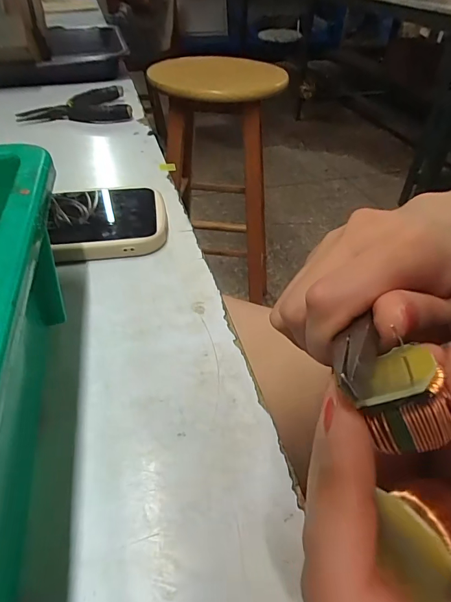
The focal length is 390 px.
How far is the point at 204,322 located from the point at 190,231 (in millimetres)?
93

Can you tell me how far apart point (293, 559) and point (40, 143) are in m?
0.459

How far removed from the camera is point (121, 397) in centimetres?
18.2

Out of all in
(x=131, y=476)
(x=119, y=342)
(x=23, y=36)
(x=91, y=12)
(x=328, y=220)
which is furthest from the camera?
(x=328, y=220)

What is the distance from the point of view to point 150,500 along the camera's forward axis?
15.0 centimetres

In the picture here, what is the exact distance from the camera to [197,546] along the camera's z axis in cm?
14.0

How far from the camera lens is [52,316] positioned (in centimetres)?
19.7

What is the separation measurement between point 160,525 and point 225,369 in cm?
7.4

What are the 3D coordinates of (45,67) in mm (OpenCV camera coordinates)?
(-245, -318, 534)

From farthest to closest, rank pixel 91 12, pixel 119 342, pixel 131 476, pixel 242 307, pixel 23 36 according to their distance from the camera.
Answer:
1. pixel 91 12
2. pixel 23 36
3. pixel 242 307
4. pixel 119 342
5. pixel 131 476

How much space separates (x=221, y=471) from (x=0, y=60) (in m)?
0.599

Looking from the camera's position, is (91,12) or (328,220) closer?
(91,12)

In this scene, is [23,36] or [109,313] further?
[23,36]

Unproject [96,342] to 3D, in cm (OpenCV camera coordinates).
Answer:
(-6.9, 2.2, 20.8)

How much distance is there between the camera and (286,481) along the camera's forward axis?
15.5 centimetres

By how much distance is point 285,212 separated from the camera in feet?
5.771

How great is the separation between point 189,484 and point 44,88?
0.595m

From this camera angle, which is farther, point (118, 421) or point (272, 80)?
point (272, 80)

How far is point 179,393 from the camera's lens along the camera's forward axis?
18.5cm

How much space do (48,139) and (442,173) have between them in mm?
1926

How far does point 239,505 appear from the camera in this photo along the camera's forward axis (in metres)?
0.148

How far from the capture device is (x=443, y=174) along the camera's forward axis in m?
1.858

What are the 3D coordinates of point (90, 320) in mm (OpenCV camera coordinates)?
(-76, 11, 221)
